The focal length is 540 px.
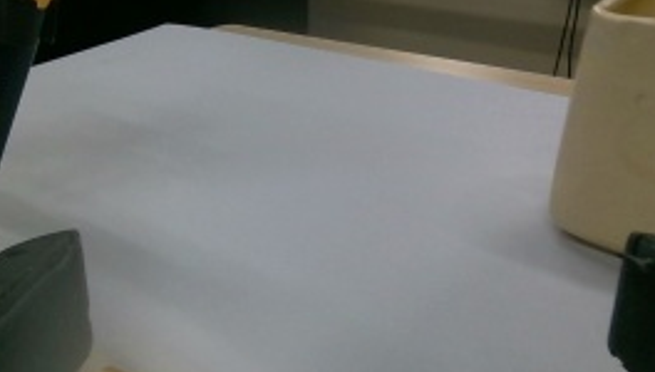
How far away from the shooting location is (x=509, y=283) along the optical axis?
0.24 metres

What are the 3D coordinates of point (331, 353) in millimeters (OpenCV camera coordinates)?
(1, 67, 214)

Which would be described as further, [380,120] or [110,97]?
[110,97]

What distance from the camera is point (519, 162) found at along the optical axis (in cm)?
34.3

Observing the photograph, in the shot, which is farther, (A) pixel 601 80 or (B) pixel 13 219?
(B) pixel 13 219

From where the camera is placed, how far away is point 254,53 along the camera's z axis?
569 mm

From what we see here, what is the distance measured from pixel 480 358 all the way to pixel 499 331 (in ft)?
0.06

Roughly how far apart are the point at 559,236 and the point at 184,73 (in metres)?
0.38

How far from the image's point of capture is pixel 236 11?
1.38m

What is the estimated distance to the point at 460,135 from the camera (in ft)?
1.25

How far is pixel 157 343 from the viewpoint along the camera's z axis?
220 millimetres

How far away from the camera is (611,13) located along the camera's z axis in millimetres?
222

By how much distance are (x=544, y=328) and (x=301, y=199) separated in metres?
0.15

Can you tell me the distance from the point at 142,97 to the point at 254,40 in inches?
7.08

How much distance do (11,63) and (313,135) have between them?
195 millimetres

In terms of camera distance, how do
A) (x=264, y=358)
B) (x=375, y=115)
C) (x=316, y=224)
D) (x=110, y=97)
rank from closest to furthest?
(x=264, y=358) → (x=316, y=224) → (x=375, y=115) → (x=110, y=97)

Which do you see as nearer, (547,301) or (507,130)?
(547,301)

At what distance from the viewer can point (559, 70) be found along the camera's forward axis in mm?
1486

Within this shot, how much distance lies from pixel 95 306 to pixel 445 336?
0.16 meters

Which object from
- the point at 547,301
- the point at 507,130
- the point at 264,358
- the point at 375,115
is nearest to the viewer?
the point at 264,358

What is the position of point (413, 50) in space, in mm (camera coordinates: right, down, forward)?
(260, -414, 1695)

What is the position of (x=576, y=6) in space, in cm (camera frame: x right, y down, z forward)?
(61.9, -44.7, 139.5)

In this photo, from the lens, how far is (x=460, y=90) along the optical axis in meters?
0.45
